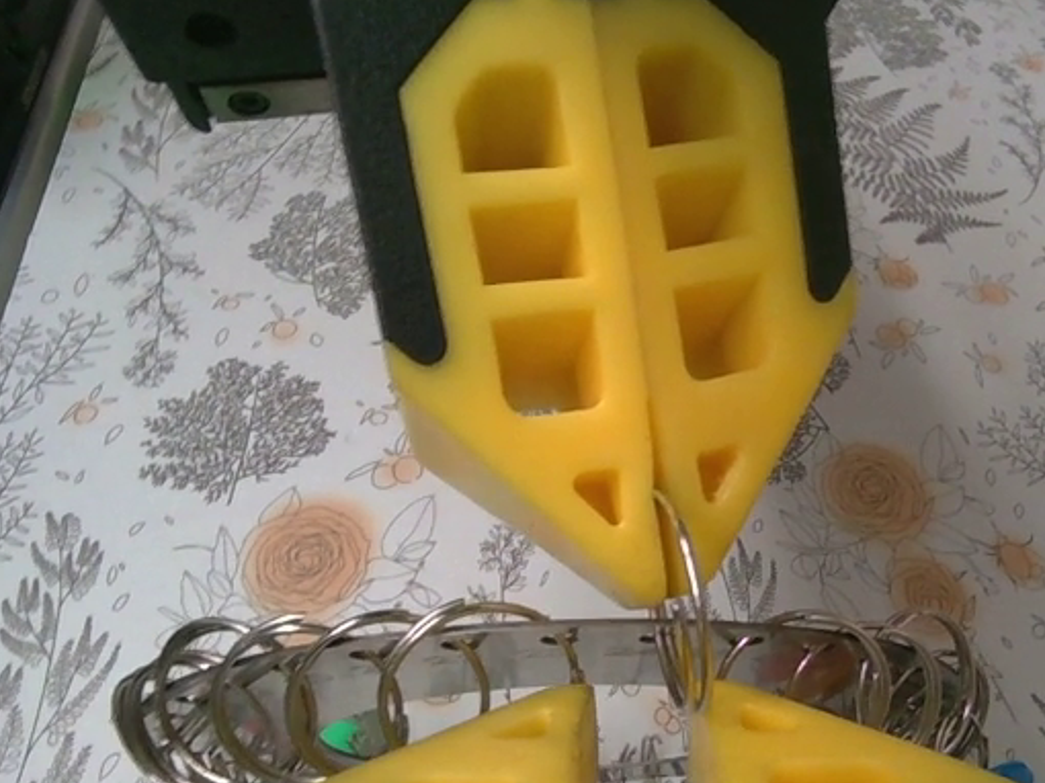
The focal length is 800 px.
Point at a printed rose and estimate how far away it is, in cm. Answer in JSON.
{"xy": [875, 492], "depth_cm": 28.9}
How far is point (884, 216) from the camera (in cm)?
37.9
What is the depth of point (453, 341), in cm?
7.7
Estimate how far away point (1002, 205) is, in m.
0.39
